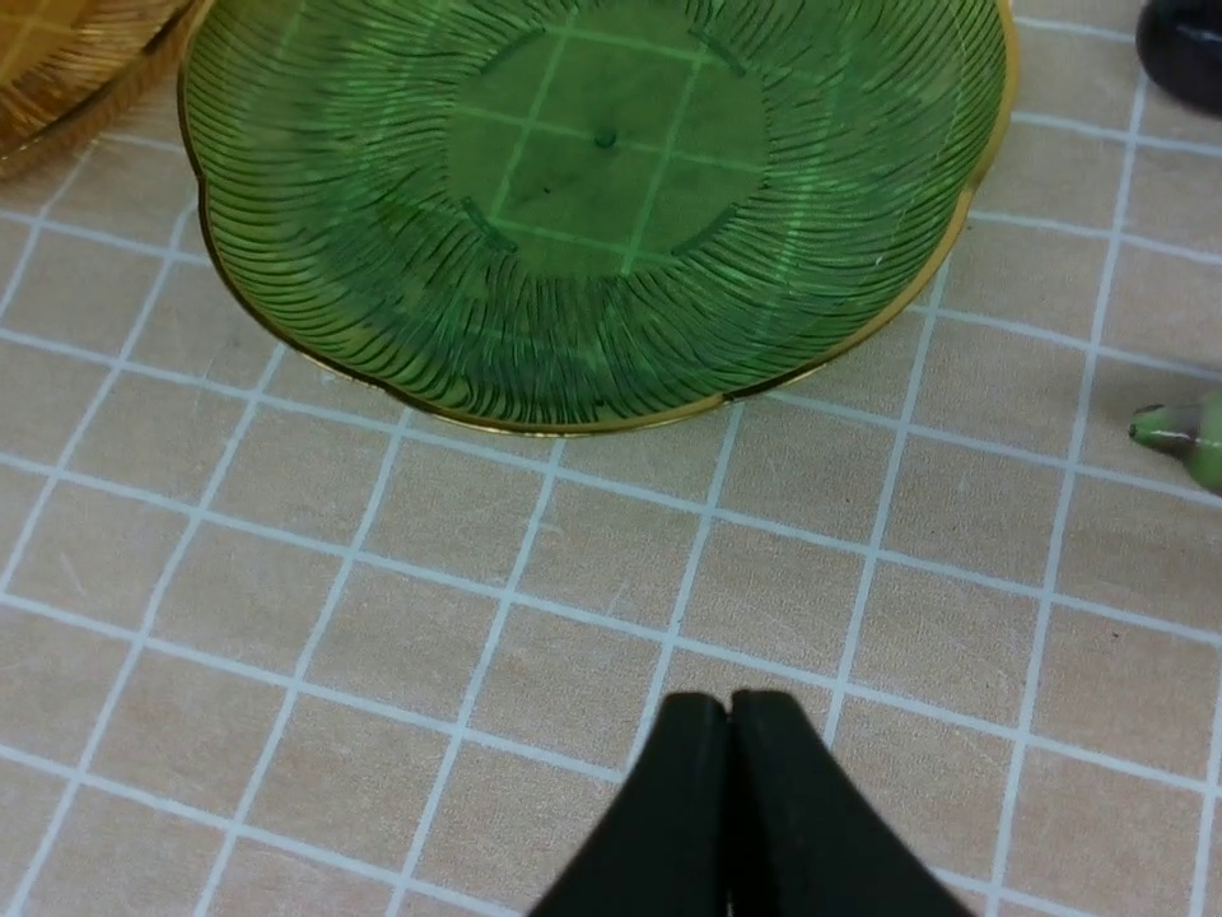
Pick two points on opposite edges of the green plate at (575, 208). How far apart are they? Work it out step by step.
True size ≈ 22.3 cm
Opposite edges: (201, 217), (962, 217)
Size in the image = 962 − 201 = 761 px
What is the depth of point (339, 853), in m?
0.31
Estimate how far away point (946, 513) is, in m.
0.33
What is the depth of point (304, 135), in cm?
38.6
